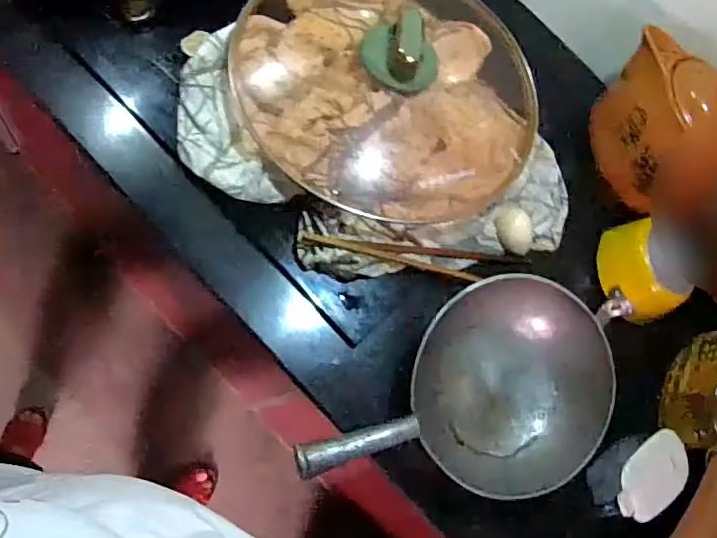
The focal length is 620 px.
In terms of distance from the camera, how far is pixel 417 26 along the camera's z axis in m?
0.557

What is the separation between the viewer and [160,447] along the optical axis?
4.067ft

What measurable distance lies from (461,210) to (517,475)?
273 millimetres

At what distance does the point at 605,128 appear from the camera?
0.665 m

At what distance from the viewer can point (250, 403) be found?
4.063ft

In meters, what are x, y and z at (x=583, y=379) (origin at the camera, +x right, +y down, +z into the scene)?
(0.230, 0.106, 0.584)

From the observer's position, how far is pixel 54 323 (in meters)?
1.192

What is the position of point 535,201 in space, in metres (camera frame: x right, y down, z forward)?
(0.202, -0.077, 0.673)

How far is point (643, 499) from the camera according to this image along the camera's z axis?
0.547 metres

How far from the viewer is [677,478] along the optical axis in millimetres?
562

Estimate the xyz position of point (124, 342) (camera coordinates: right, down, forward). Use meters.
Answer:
(-0.492, 0.154, 1.223)

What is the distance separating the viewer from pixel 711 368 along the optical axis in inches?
23.85

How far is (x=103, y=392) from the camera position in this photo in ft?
4.035
